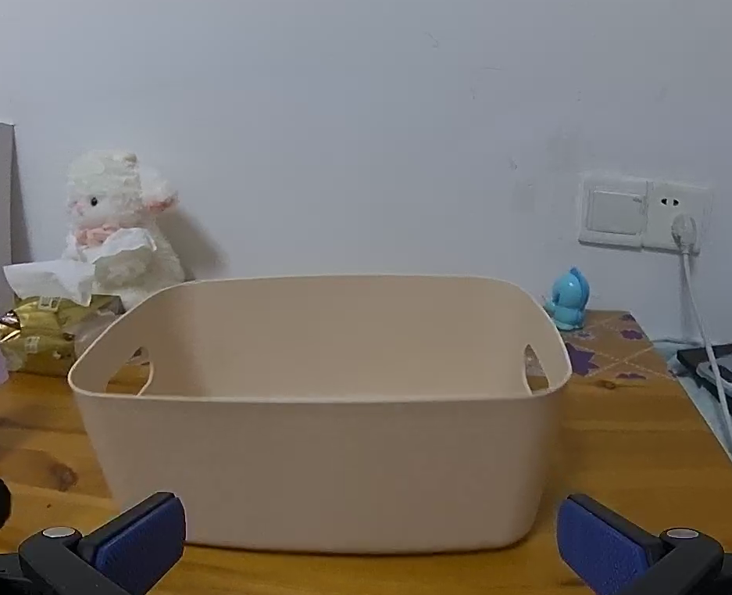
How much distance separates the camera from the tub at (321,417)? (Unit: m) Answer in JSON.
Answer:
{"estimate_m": 0.277}
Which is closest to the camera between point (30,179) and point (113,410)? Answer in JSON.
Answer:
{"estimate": "point (113,410)"}
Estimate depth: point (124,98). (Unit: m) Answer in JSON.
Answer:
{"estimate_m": 0.696}
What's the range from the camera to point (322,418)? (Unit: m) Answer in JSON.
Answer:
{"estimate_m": 0.277}
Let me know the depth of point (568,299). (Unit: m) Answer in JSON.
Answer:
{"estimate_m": 0.643}
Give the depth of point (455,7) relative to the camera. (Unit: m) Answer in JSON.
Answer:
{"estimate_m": 0.623}
